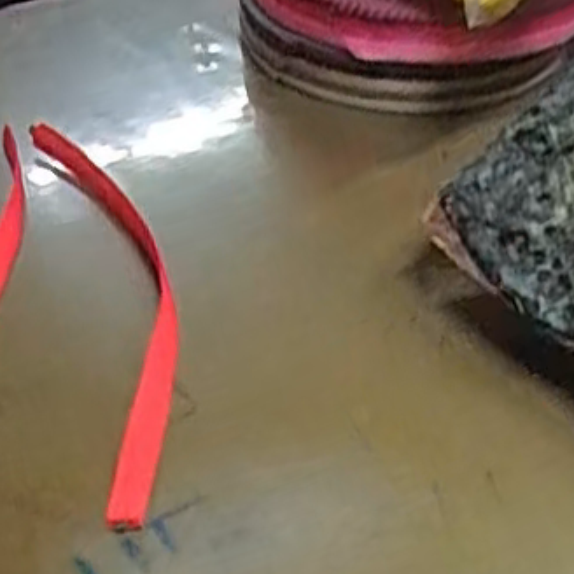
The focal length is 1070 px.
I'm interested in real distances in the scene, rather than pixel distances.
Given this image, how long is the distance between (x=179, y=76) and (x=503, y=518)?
35.5 centimetres

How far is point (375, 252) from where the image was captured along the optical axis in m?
0.49

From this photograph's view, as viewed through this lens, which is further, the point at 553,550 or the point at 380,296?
the point at 380,296

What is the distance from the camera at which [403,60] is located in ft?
1.89

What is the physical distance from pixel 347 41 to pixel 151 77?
12.6 centimetres

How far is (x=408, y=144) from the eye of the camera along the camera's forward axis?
0.57 meters

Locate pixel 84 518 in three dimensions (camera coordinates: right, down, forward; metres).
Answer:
(-0.072, 0.083, 0.382)

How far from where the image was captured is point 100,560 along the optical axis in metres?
0.37

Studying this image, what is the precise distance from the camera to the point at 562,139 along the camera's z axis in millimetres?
465

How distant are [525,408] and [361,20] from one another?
246 millimetres

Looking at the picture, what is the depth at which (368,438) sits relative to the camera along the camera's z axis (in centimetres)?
41.0

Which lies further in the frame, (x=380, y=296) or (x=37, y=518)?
(x=380, y=296)

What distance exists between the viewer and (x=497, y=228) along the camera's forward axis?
17.45 inches

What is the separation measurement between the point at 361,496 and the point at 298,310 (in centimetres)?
10.7

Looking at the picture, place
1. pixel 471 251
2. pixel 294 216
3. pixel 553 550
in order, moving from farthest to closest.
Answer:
pixel 294 216, pixel 471 251, pixel 553 550

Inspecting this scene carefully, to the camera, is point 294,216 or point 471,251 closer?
point 471,251

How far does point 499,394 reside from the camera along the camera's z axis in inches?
16.62

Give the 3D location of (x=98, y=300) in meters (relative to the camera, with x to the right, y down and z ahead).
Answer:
(-0.082, 0.006, 0.471)

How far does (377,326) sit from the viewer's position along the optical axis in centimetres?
45.9

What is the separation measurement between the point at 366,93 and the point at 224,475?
10.49 inches

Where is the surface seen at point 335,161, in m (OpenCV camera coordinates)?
(0.025, -0.064, 0.557)

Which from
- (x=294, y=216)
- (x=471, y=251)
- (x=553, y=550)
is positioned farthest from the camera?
(x=294, y=216)

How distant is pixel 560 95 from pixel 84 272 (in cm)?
22.9
